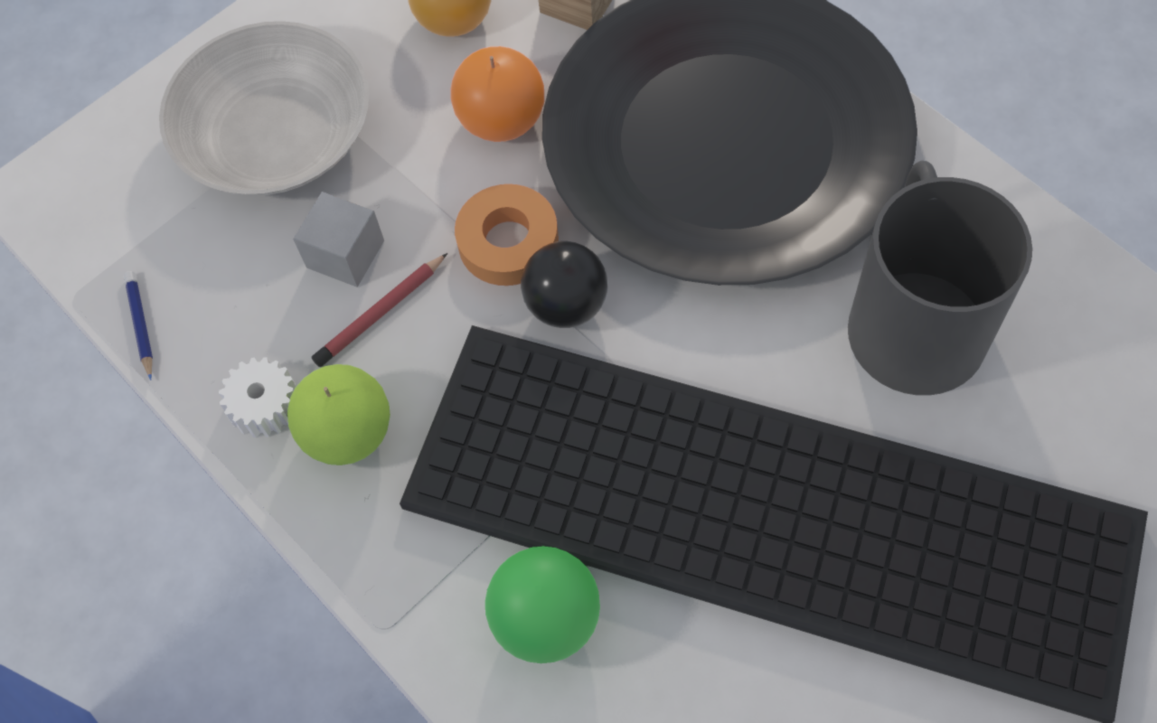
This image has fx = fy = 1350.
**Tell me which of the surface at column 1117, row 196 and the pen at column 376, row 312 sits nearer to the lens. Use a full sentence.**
Of the surface at column 1117, row 196 and the pen at column 376, row 312, nearest the camera position is the pen at column 376, row 312.

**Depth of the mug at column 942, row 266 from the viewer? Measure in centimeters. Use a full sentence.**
The depth of the mug at column 942, row 266 is 88.1 cm.

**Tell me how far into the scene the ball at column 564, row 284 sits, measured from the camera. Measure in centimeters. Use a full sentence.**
From where the picture was taken, the ball at column 564, row 284 is about 84.8 cm away.

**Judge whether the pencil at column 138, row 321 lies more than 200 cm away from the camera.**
No.

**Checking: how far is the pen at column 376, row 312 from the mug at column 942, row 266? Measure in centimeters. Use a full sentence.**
The 3D distance between the pen at column 376, row 312 and the mug at column 942, row 266 comes to 37.3 cm.

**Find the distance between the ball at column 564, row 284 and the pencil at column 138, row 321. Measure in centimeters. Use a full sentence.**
distance from the ball at column 564, row 284 to the pencil at column 138, row 321 is roughly 29.2 cm

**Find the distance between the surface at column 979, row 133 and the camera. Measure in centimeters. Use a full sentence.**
The surface at column 979, row 133 is at a depth of 200.2 cm.

